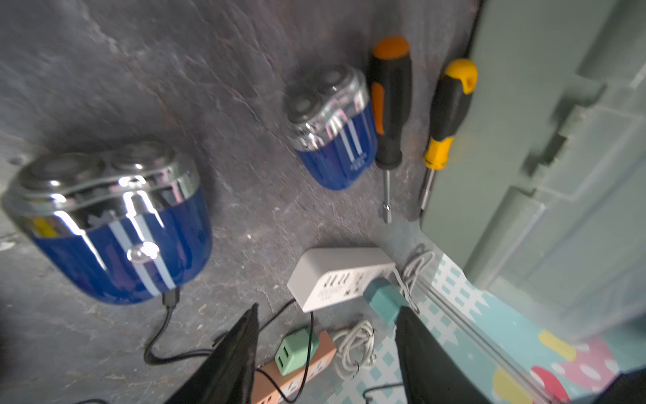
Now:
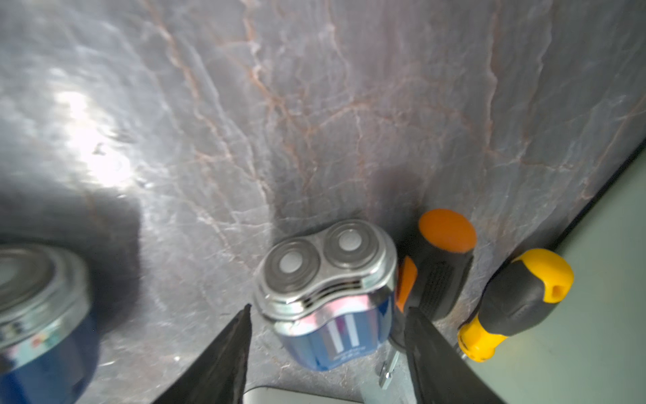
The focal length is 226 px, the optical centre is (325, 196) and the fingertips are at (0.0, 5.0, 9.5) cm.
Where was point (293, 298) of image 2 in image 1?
[310, 122]
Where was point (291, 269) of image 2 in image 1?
[304, 108]
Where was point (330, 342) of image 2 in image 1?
[345, 150]
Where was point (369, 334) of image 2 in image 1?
[366, 140]
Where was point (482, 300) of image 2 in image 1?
[431, 123]
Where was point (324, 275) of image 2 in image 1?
[324, 102]
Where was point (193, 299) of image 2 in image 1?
[247, 175]
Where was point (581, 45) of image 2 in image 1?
out of view
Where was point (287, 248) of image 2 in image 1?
[297, 99]
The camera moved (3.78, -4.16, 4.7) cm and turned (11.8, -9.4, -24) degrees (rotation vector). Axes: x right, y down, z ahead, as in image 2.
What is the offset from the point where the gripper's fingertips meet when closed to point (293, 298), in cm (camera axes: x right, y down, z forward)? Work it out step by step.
In image 1: (310, 122)
Lens distortion: small, but non-square pixels can throw off triangulation
Depth by eye ~ 8.0 cm
Right of the camera ~ -1.1 cm
Down from the camera ~ 3.4 cm
Offset = (right, down, depth) - fingertips = (-1.1, 3.4, 8.0) - (0.0, 5.0, 9.5) = (-1.1, -1.6, -1.5) cm
If I closed now, would that point be between the fingertips? no
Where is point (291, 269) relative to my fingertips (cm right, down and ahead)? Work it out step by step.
In image 1: (304, 108)
Lens distortion: small, but non-square pixels can throw off triangulation
Depth by eye ~ 8.4 cm
Right of the camera = (x - centre x) * depth / focal length = (291 - 325) * 8.4 / 226 = -1.3 cm
Down from the camera = (y - centre y) * depth / focal length = (269 - 196) * 8.4 / 226 = 2.7 cm
Offset = (right, down, depth) - fingertips = (-1.3, 2.7, 8.4) - (0.0, 5.0, 9.5) = (-1.3, -2.3, -1.1) cm
If I closed now, would that point be between the fingertips? no
